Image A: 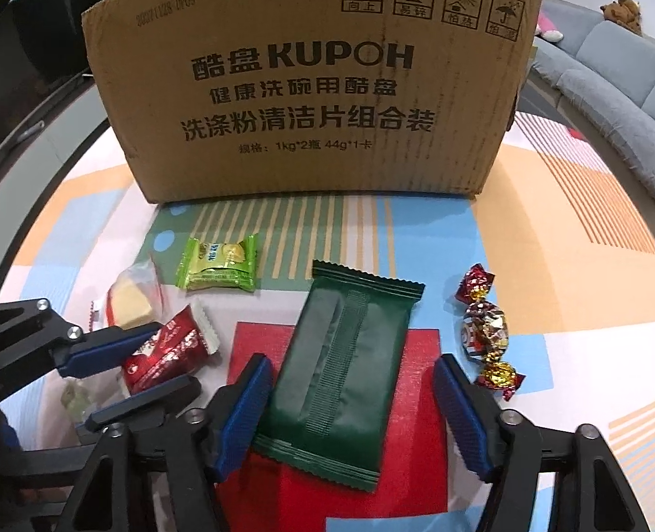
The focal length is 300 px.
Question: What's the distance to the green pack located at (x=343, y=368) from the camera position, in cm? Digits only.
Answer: 11

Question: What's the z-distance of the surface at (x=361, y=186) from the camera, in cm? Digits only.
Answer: 17

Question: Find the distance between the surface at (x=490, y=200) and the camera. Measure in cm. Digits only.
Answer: 18

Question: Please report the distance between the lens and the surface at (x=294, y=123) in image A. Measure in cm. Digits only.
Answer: 14

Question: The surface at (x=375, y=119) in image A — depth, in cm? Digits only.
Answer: 14

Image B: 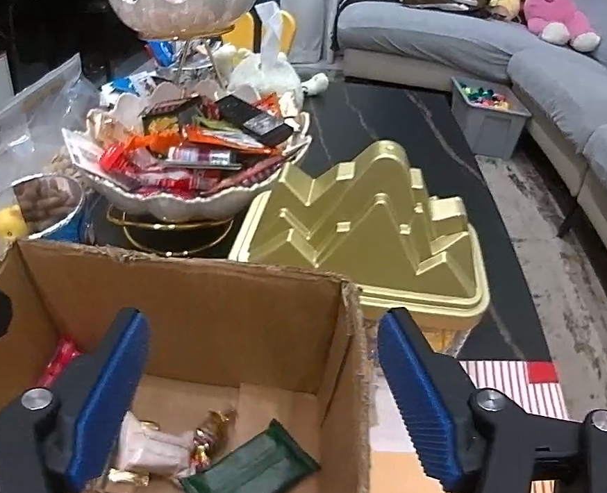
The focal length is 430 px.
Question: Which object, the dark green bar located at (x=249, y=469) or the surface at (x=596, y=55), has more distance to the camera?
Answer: surface at (x=596, y=55)

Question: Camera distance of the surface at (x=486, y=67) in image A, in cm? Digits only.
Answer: 10

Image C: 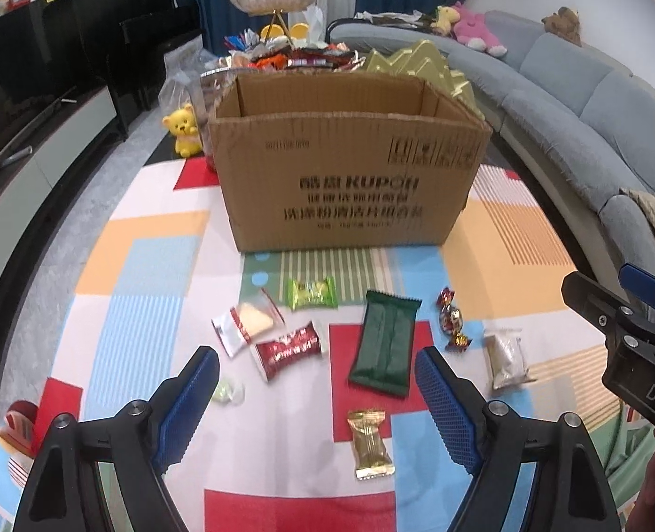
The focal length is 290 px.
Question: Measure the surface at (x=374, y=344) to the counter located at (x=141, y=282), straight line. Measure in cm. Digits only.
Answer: 26

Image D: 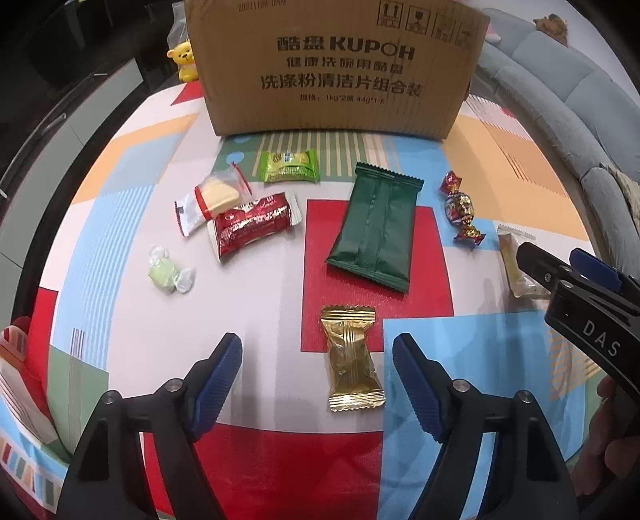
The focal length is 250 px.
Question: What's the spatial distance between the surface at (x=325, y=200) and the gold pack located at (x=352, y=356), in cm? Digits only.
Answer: 11

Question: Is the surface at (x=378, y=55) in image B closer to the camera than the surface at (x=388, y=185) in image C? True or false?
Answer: false

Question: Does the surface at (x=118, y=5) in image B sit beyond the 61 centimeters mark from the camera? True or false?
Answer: false

